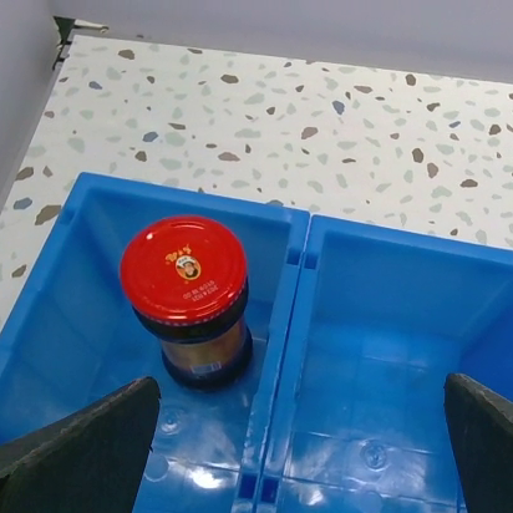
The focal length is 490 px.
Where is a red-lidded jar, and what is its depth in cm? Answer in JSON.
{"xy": [184, 267], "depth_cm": 25.8}
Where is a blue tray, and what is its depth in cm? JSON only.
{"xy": [74, 343], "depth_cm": 31.4}
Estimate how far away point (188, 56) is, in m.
0.539
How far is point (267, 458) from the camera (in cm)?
24.2
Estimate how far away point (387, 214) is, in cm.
46.6
